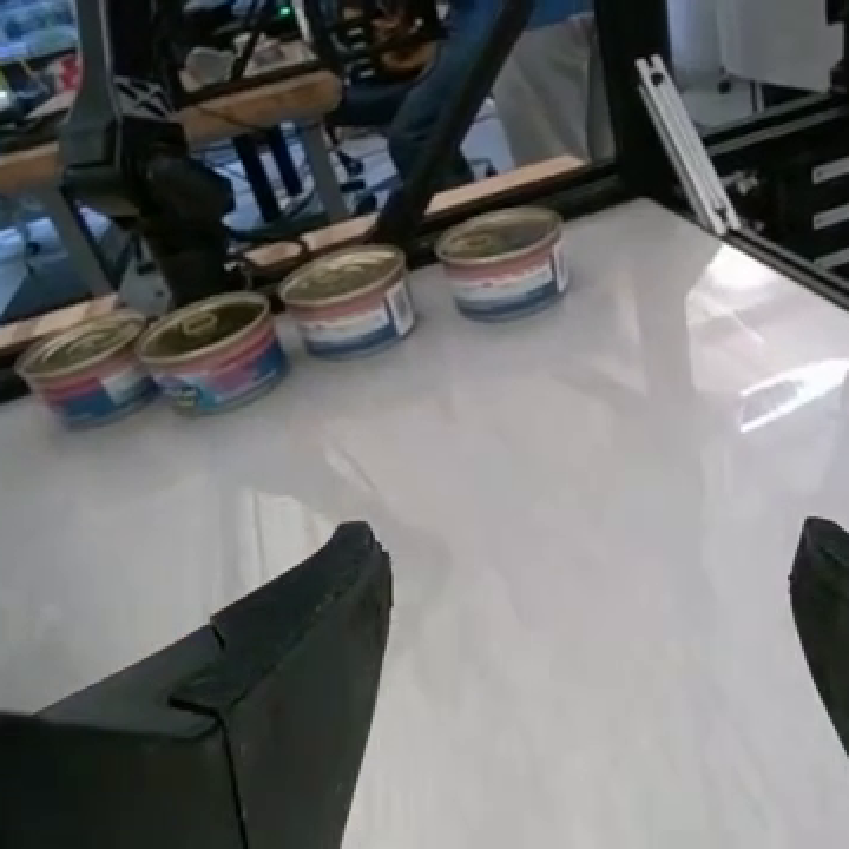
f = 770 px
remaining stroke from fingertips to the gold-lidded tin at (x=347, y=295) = 384 mm
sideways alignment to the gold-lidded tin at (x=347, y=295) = 120 mm left
